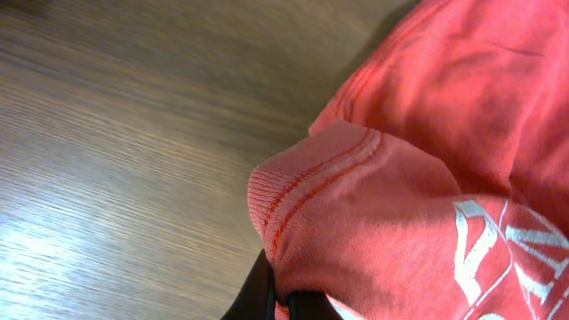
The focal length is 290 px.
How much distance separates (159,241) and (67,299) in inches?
2.81

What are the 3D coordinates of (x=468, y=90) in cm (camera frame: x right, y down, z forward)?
(11.5, -4.4, 18.0)

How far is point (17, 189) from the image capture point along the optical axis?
175mm

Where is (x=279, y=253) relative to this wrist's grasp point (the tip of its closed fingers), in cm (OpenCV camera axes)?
(-0.1, -0.7, -1.3)

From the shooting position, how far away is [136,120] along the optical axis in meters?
0.174

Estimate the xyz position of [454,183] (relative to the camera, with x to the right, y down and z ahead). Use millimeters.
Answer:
(104, 14, 176)

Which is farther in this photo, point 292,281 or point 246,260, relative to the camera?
point 246,260

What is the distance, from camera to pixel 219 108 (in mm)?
175

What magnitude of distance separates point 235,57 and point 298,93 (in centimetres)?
4.4

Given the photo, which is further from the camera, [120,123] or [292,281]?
[120,123]

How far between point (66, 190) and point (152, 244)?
6.2 cm

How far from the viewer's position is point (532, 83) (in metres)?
0.180

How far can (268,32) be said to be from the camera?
0.172 m

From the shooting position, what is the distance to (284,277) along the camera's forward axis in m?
0.074

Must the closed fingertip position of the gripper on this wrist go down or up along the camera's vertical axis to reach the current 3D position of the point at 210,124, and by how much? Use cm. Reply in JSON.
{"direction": "up", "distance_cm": 5.6}

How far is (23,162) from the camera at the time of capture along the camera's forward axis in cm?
17.3

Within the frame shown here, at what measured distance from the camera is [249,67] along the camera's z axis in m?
0.174

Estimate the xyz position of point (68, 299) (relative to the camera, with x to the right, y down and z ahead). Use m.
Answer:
(-0.139, 0.089, 0.183)

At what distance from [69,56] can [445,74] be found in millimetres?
228

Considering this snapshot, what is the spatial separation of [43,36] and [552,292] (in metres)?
0.360

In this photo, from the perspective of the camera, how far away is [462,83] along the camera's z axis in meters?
0.180

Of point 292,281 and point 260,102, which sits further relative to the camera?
point 260,102

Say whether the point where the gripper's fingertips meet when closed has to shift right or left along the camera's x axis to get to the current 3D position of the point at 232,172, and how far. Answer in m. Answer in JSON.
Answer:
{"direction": "left", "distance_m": 0.032}

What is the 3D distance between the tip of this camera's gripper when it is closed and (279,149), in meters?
0.093

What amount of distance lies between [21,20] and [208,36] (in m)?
0.107
